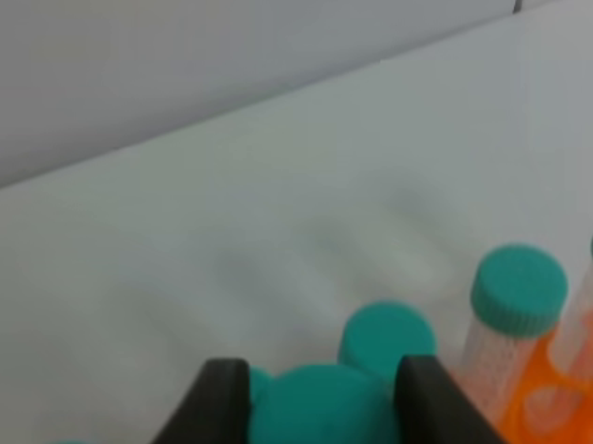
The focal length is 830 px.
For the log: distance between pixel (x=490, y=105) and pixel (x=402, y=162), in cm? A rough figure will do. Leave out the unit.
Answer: 7
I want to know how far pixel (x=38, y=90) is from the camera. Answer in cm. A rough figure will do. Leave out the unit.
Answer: 38
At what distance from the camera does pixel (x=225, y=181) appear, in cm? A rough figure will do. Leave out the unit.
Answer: 40
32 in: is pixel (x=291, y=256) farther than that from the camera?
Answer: Nope.
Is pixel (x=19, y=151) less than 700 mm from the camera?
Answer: Yep.
